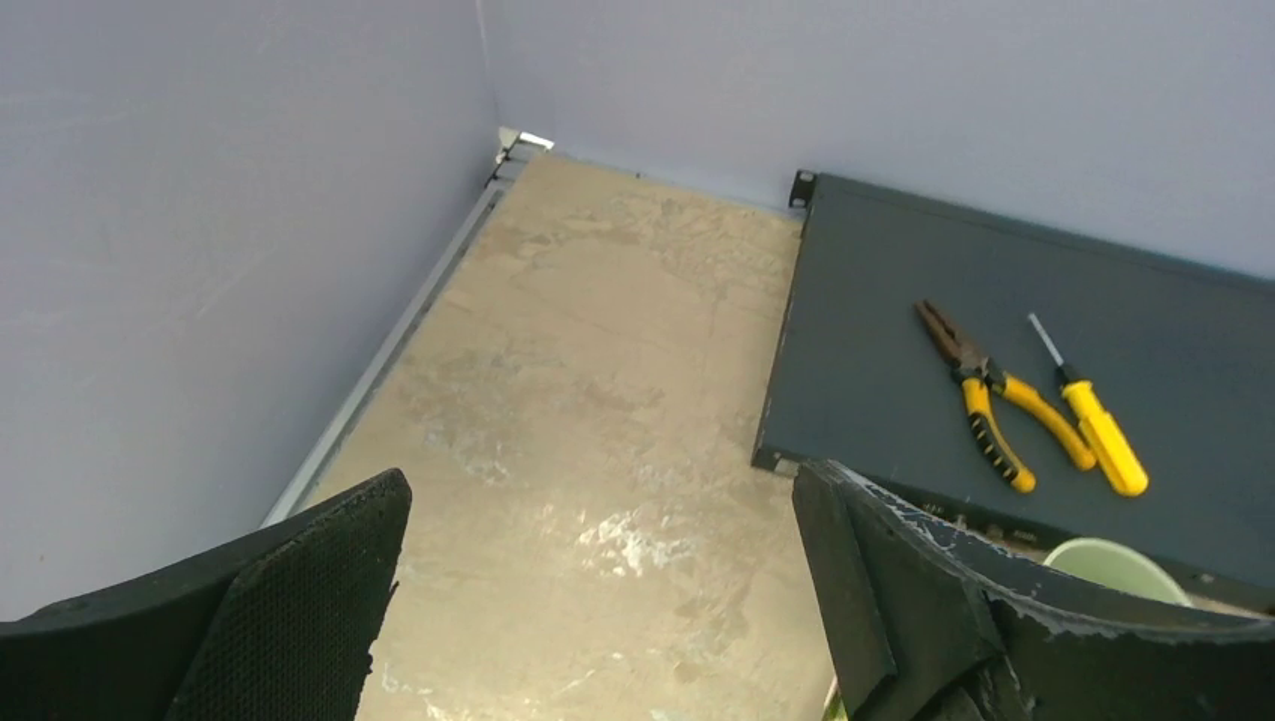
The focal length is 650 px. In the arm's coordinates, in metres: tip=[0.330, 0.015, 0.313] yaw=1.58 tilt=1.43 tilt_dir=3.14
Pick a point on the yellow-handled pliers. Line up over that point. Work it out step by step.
Yellow-handled pliers: at (976, 371)
Where the gripper would land: (604, 684)
Error right in the image ≈ 0.261 m
Error up in the image ≈ 0.196 m
Image right, in the arm's axes = (cos(yaw), sin(yaw)) = (cos(1.58), sin(1.58)) = (-0.009, 1.000)
Image up, in the arm's axes = (-sin(yaw), cos(yaw)) = (-1.000, -0.009)
Move = error right × image right + error up × image up = 0.261 × (-0.009, 1.000) + 0.196 × (-1.000, -0.009) = (-0.198, 0.259) m
Target = tip + move = (0.330, 0.015) + (-0.198, 0.259) = (0.132, 0.274) m
Length of the move = √((-0.198)² + 0.259²) = 0.326 m
Lined up before the move (within 0.02 m)? 0.326 ≥ 0.02, so no
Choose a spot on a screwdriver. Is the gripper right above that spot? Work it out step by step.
Screwdriver: at (1117, 461)
Where the gripper would land: (604, 684)
Error right in the image ≈ 0.336 m
Error up in the image ≈ 0.124 m
Image right, in the arm's axes = (cos(yaw), sin(yaw)) = (cos(1.58), sin(1.58)) = (-0.009, 1.000)
Image up, in the arm's axes = (-sin(yaw), cos(yaw)) = (-1.000, -0.009)
Move = error right × image right + error up × image up = 0.336 × (-0.009, 1.000) + 0.124 × (-1.000, -0.009) = (-0.127, 0.335) m
Target = tip + move = (0.330, 0.015) + (-0.127, 0.335) = (0.203, 0.350) m
Length of the move = √((-0.127)² + 0.335²) = 0.358 m
Lined up (within 0.02 m)? 0.358 ≥ 0.02, so no
